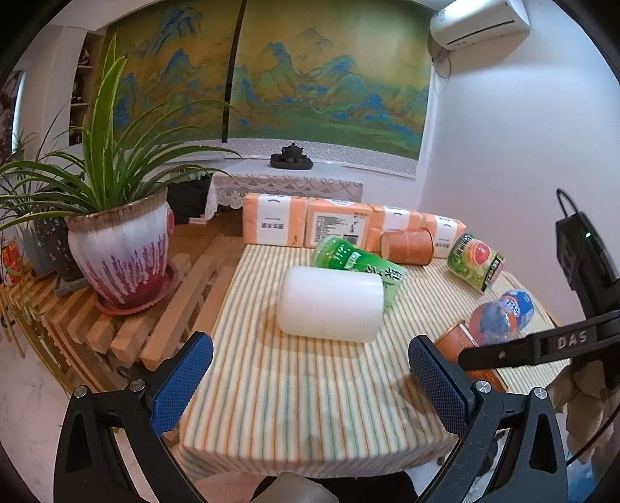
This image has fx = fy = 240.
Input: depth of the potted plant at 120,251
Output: about 197 mm
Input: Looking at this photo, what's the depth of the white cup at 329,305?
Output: about 210 mm
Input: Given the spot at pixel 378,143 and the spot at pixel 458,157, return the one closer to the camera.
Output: the spot at pixel 458,157
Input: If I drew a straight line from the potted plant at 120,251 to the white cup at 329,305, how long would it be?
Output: about 229 mm
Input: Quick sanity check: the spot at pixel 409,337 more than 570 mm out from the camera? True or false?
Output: false
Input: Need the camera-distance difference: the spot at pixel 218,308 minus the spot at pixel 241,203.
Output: about -768 mm
